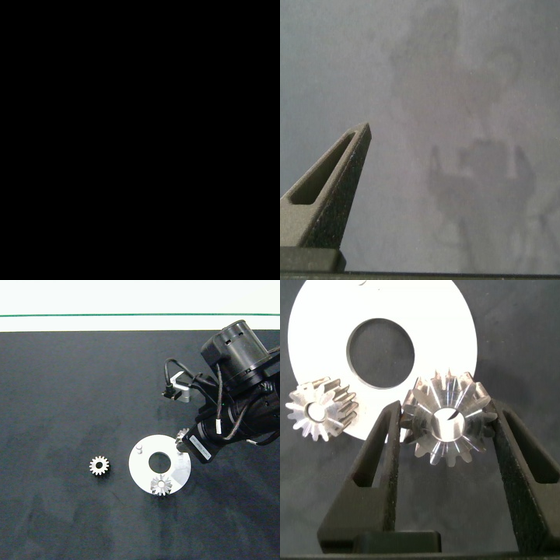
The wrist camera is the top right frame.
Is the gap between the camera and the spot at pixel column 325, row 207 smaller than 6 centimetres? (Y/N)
N.
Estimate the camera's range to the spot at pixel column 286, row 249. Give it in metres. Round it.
About 0.06 metres from the camera.
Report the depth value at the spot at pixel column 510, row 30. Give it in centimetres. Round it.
Its depth is about 30 centimetres.
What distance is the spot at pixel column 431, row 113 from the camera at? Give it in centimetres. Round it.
It's 32 centimetres away.
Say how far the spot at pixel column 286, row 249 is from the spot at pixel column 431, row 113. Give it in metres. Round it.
0.27 metres or so.
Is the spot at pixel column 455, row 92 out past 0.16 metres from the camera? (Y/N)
Y.
